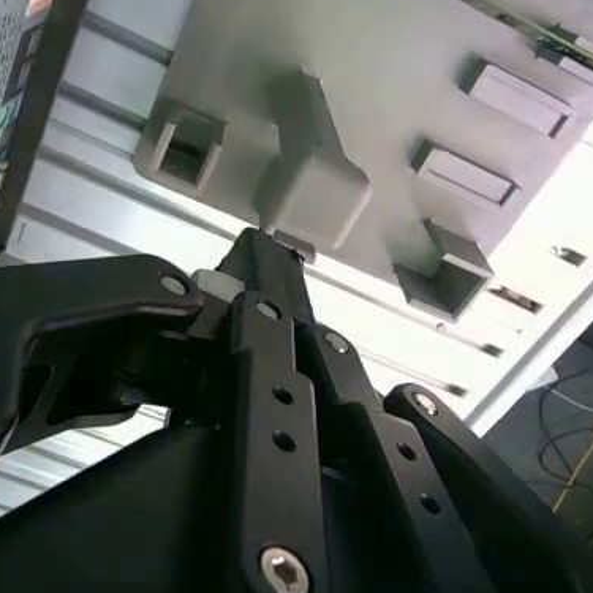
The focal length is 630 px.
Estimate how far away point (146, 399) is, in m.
0.111
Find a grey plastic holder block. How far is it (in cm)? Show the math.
Pixel: (445, 291)
Edges: (420, 309), (467, 239)
Size in the image = sqrt((467 - 420)**2 + (309 - 239)**2) = 84 px
Actual size ~ 5.0 cm
Distance = focal length * actual size / size in the image = 630 * 5.0 / 84 = 37.5 cm
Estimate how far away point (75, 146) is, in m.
0.358
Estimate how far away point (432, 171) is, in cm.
34.0
